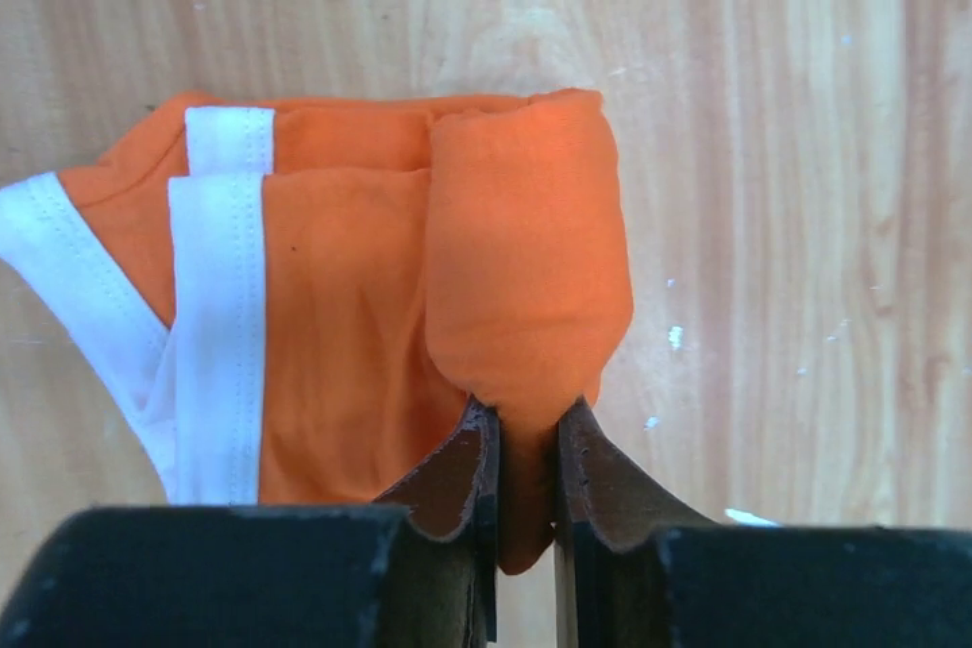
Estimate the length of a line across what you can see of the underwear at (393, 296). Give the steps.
Actual span ≈ 13.9 cm
Edges: (44, 299), (630, 295)
Span in the image = √((630 - 44)² + (299 - 295)²) = 586 px
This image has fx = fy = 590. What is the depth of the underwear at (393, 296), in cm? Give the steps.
Distance = focal length · actual span / span in the image = 590 · 13.9 / 586 = 14.0 cm
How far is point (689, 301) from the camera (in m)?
0.165
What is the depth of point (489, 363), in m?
0.120
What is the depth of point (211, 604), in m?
0.031
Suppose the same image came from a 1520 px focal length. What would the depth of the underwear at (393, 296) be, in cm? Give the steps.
Distance = focal length · actual span / span in the image = 1520 · 13.9 / 586 = 36.1 cm
